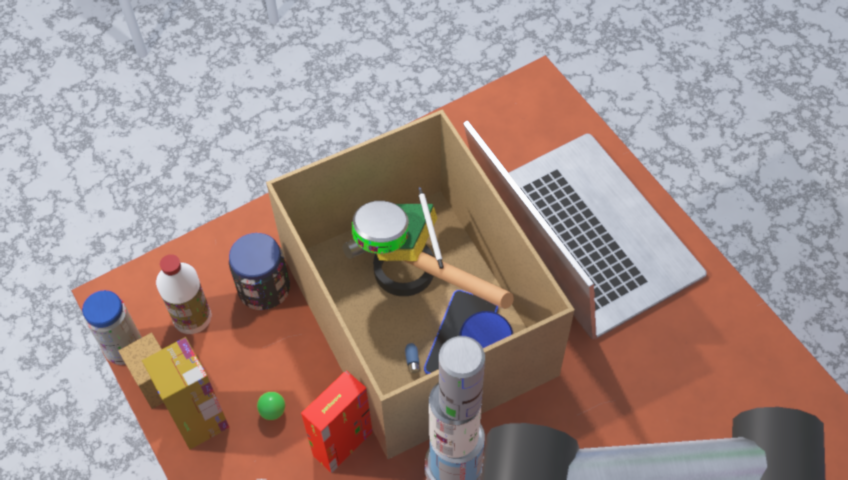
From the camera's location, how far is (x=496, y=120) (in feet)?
6.511

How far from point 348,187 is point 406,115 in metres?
1.212

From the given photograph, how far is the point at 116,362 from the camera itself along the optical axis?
1.726 metres

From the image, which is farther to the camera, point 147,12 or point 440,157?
point 147,12

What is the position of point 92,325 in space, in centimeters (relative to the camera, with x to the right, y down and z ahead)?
(-49.2, 12.7, 162.8)

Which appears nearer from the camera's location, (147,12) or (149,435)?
(149,435)

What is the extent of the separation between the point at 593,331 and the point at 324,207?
47.2 cm

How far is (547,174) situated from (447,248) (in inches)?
8.91

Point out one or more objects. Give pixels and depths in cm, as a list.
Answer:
- jar (110, 324): 162.8 cm
- ball (271, 405): 165.5 cm

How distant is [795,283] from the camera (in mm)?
2657

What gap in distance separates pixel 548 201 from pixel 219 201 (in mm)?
1185

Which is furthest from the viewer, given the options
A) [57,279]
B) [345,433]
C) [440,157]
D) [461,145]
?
[57,279]

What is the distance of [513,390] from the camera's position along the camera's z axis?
1.673m

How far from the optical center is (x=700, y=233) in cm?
185.3

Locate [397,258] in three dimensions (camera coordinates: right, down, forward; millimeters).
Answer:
(-41, 29, 1701)

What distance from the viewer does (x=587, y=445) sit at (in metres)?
1.658

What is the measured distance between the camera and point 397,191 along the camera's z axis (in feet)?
6.024

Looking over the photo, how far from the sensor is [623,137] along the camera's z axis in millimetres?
2894
